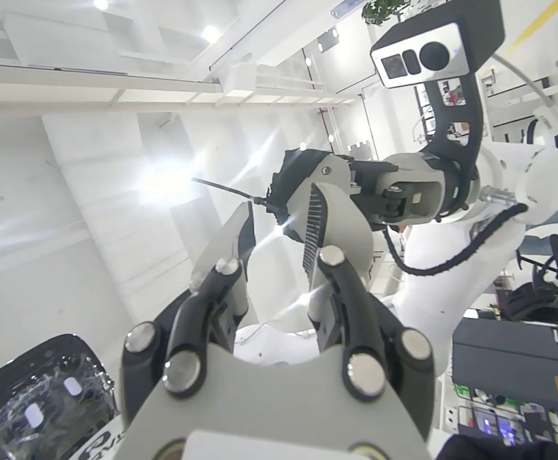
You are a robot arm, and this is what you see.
Please report the distance between the lens and point [94, 197]. A rough figure will do. -> 388 centimeters
I need the actual distance from point [100, 381] to point [306, 10], not the on-screen one. A rough figure will do. -> 556 centimeters
distance camera point [306, 10]
A rough figure will do. -> 392 centimeters
Could you check if point [4, 98] is closer to the camera than 100 centimeters? Write 1 for yes and 0 for no. -> 0
quick check: point [83, 164] or point [100, 381] closer to cam? -> point [100, 381]
Is it the case that point [555, 199] lies farther from the camera than point [180, 269]? Write 1 for yes and 0 for no. -> 0
